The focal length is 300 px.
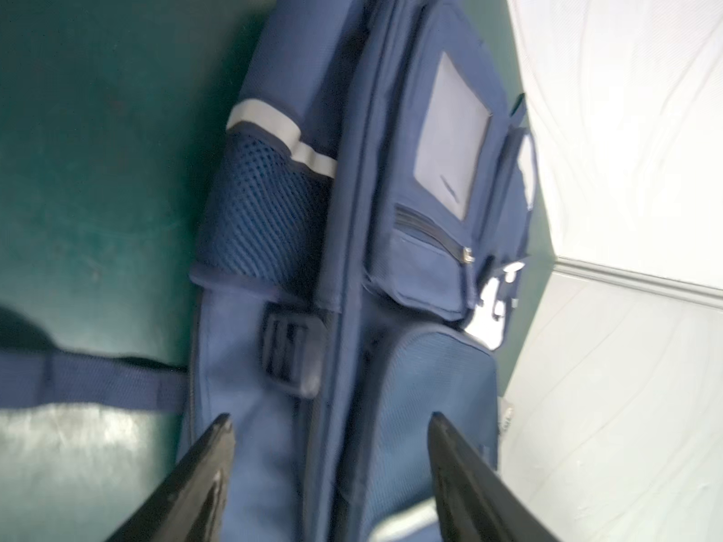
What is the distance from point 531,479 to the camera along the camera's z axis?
0.69 metres

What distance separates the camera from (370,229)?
0.15 metres

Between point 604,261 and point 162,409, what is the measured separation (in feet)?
2.87

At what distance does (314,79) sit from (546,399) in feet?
2.67

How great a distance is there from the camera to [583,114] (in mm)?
448

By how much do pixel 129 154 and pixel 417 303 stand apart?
0.17m

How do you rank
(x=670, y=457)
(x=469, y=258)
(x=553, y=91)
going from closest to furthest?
(x=469, y=258), (x=553, y=91), (x=670, y=457)

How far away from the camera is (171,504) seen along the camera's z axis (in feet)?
0.19

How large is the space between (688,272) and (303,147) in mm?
818

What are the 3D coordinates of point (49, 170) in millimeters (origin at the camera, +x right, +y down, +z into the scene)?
(-130, -39, 112)

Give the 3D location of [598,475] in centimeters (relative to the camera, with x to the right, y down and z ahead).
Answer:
(45.2, 36.9, 64.9)

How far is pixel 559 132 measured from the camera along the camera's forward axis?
486mm

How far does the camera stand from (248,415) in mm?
150

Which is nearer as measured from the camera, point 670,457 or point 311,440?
point 311,440

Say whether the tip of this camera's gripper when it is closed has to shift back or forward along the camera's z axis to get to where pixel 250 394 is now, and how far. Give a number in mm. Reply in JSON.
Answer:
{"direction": "forward", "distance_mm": 54}

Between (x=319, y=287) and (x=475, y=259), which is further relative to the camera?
(x=475, y=259)

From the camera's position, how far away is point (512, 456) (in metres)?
0.72

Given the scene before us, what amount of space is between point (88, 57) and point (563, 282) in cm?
92.5

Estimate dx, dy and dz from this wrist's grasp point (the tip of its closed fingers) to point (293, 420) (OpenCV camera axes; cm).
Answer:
(-2.6, 2.5, 6.4)

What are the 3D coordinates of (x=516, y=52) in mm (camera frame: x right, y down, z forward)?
(185, -248, 383)

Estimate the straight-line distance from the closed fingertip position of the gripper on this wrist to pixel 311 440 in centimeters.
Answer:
6.5

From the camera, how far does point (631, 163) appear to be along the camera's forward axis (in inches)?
19.39

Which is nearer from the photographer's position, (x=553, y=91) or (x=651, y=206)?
(x=553, y=91)

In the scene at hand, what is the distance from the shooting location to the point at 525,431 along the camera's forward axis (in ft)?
2.40

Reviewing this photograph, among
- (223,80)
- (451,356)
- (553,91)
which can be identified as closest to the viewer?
(223,80)

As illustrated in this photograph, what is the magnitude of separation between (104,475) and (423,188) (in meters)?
0.23

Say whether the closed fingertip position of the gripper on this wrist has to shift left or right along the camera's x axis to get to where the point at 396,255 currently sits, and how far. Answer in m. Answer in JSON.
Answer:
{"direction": "right", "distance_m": 0.029}
